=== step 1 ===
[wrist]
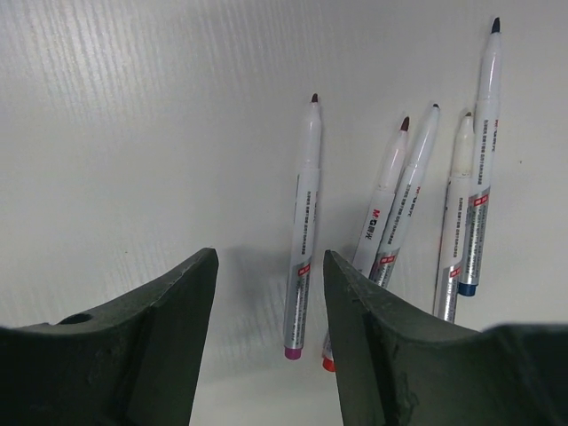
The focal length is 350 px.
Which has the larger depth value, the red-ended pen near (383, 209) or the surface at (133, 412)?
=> the red-ended pen near (383, 209)
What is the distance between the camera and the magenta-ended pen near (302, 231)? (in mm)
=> 171 mm
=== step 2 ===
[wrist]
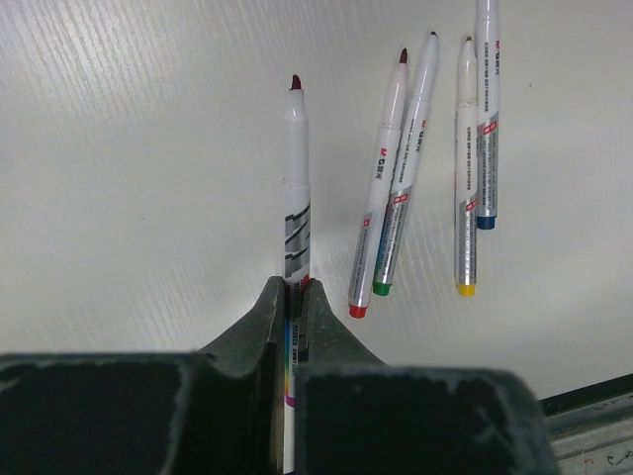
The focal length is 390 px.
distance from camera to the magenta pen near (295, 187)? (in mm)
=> 128 mm
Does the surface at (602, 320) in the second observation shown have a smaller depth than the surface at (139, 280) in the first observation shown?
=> no
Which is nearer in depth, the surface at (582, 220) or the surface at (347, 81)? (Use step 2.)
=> the surface at (347, 81)
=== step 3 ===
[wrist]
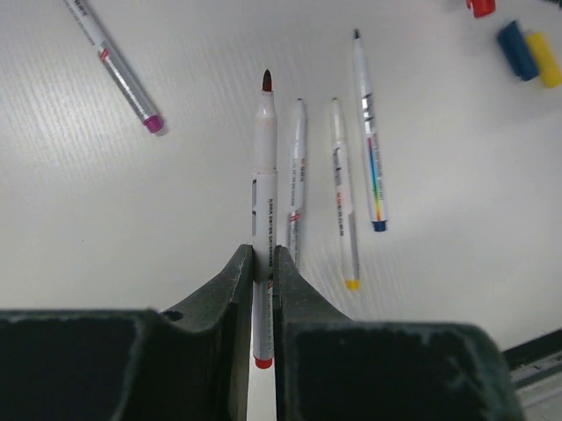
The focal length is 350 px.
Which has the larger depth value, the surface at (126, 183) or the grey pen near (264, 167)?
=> the surface at (126, 183)
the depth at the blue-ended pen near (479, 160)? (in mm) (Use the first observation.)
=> 169 mm
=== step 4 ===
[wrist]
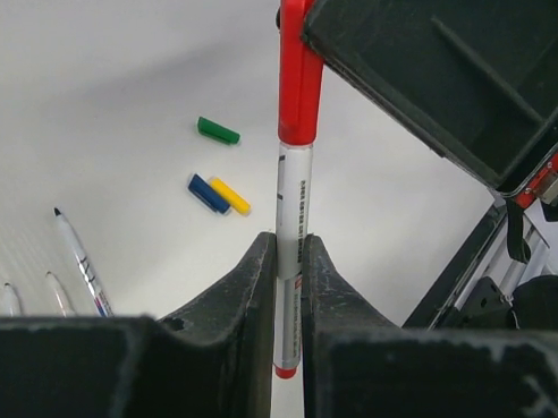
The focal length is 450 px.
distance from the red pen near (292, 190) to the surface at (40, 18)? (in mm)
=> 357 mm
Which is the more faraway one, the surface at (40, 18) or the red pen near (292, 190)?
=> the surface at (40, 18)
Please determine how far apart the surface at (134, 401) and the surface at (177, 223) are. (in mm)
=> 338 mm
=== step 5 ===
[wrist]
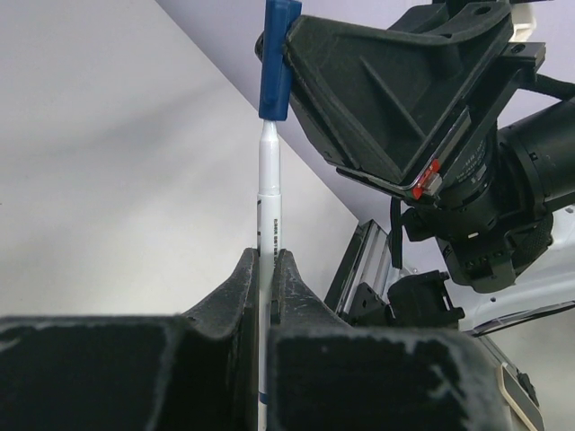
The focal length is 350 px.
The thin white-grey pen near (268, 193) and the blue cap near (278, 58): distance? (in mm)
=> 47 mm
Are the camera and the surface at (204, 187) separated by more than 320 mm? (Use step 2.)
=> no
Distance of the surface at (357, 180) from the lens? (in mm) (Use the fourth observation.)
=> 508 mm
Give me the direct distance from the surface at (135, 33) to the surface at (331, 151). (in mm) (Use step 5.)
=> 522 mm
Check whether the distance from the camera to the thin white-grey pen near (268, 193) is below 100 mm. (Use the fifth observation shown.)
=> no
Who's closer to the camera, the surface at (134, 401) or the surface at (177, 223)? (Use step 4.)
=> the surface at (134, 401)
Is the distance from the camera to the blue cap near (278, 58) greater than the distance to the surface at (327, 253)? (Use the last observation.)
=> no
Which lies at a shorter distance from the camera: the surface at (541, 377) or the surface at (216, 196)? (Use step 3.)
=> the surface at (216, 196)
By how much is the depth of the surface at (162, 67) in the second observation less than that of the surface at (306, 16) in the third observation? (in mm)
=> 51 mm
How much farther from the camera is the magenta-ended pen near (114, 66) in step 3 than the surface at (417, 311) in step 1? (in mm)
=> 113 mm
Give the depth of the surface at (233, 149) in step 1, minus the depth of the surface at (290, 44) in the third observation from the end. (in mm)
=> -62 mm
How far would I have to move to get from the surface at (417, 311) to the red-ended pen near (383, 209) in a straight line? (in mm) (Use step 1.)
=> 88 mm
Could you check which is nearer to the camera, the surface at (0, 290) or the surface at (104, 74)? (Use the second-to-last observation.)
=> the surface at (0, 290)
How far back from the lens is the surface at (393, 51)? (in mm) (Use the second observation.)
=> 179 mm
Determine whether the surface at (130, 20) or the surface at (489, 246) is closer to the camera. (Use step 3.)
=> the surface at (130, 20)
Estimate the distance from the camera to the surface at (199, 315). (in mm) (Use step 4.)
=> 85 mm
